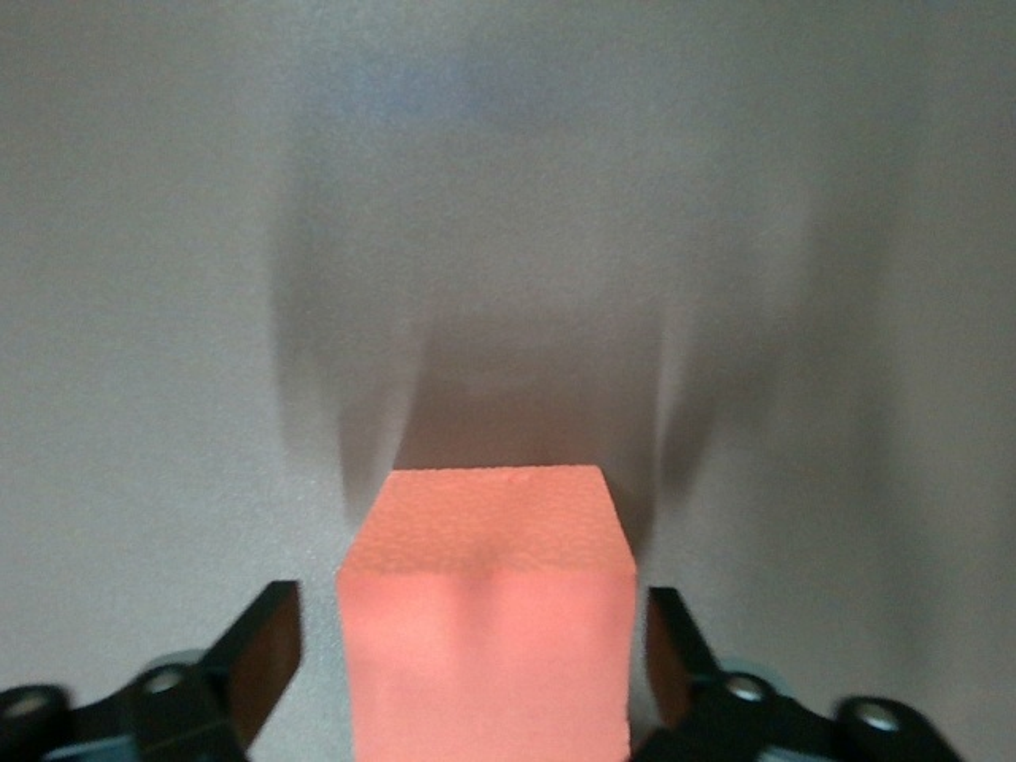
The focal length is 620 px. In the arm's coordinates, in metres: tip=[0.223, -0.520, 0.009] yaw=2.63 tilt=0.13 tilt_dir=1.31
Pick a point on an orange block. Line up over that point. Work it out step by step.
Orange block: pixel (484, 635)
Where the gripper would land: (474, 620)
Error right in the picture ≈ 0.004 m
Error up in the picture ≈ 0.023 m, after correcting for the viewing angle (in raw pixels, the point is below the landing spot)
Picture right, in the arm's axes = (cos(yaw), sin(yaw)) = (cos(2.63), sin(2.63)) = (-0.872, 0.490)
Picture up, in the arm's axes = (-sin(yaw), cos(yaw)) = (-0.490, -0.872)
Move = error right × picture right + error up × picture up = 0.004 × (-0.872, 0.490) + 0.023 × (-0.490, -0.872) = (-0.015, -0.018) m
Goal = tip + move = (0.223, -0.520) + (-0.015, -0.018) = (0.208, -0.538) m
Distance to move = √((-0.015)² + (-0.018)²) = 0.023 m
Lined up before moving (within 0.02 m)? 0.023 ≥ 0.02, so no
